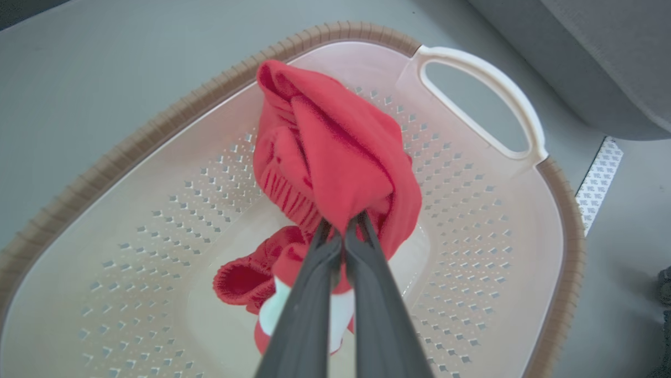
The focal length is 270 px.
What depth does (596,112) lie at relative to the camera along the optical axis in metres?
0.30

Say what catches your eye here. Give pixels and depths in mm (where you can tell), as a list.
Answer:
- grey seat [595,50]: 267 mm
- cream basket [557,254]
- red clothing [341,160]

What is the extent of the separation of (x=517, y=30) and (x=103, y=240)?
441mm

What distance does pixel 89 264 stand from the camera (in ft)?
0.51

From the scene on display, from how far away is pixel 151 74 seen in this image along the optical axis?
280mm

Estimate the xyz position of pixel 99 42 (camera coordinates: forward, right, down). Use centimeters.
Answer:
(27.4, -24.4, -15.2)

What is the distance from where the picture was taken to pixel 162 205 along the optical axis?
183 mm

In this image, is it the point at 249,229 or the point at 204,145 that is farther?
the point at 249,229

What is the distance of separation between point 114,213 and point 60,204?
0.03 m

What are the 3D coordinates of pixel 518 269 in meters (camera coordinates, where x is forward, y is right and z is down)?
(0.159, 0.114, 0.050)

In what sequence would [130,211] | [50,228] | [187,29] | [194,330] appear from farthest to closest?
1. [187,29]
2. [194,330]
3. [130,211]
4. [50,228]

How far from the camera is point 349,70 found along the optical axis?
17.7cm

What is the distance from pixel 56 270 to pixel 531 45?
1.537ft

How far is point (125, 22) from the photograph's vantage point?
0.951ft

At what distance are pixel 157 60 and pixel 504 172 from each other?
13.54 inches

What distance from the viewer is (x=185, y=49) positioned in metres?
0.30

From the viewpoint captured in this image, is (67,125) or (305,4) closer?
(67,125)

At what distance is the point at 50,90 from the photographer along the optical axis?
0.24 meters
